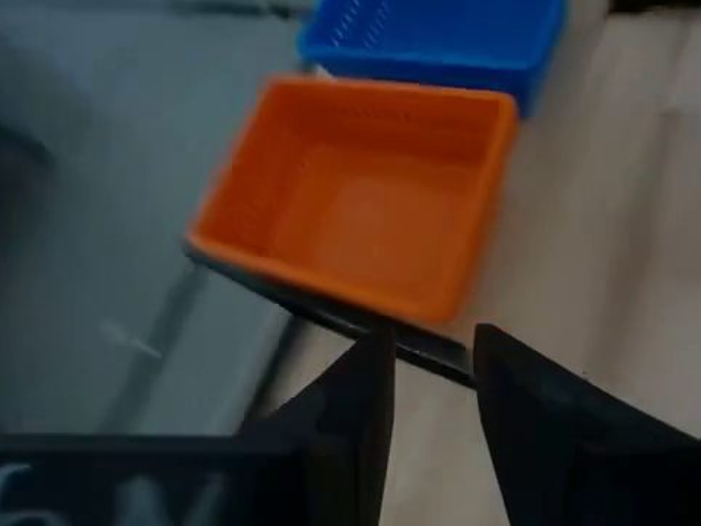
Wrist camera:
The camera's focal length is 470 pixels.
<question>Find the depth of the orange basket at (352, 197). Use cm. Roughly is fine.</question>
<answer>The orange basket at (352, 197) sits about 30 centimeters away.</answer>
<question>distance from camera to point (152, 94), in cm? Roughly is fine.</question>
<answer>It's roughly 227 centimeters from the lens.</answer>
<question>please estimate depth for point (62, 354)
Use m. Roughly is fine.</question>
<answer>Somewhere near 1.86 meters.</answer>
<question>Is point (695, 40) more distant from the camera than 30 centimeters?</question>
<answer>Yes</answer>
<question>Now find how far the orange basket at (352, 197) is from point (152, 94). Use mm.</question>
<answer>That's roughly 2289 millimeters.</answer>
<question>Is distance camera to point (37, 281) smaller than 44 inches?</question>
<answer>No</answer>
